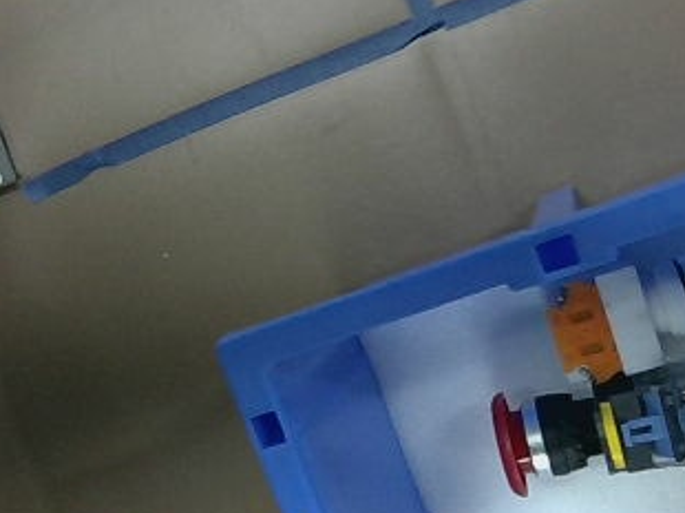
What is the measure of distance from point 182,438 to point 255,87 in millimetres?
144

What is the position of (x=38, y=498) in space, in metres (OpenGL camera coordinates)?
(-0.128, -0.102, -0.434)

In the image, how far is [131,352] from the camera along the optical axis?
1.375 feet

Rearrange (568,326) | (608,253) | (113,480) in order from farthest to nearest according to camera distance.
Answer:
(113,480), (568,326), (608,253)

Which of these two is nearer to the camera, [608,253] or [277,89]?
[608,253]

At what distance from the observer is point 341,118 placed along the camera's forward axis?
390 millimetres

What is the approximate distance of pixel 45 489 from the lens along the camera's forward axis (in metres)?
0.433

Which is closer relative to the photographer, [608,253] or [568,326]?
[608,253]

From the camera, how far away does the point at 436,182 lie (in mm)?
386

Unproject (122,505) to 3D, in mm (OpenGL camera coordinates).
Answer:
(-91, -103, -426)

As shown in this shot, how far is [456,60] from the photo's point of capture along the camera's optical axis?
0.378 m

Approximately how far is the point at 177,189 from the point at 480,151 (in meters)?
0.120

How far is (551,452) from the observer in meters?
0.348

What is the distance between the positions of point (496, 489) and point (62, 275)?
193 mm

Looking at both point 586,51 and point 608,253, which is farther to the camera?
point 586,51

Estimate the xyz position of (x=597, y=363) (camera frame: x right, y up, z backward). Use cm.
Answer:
(8.8, -3.7, -34.9)

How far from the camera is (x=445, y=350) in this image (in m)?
0.382

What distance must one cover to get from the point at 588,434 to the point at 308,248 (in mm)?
129

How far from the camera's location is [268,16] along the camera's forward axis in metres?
0.392

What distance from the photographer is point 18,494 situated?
0.436 meters

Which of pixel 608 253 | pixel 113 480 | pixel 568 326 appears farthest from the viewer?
pixel 113 480

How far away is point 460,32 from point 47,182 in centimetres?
17.5

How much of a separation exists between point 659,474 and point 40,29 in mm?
293
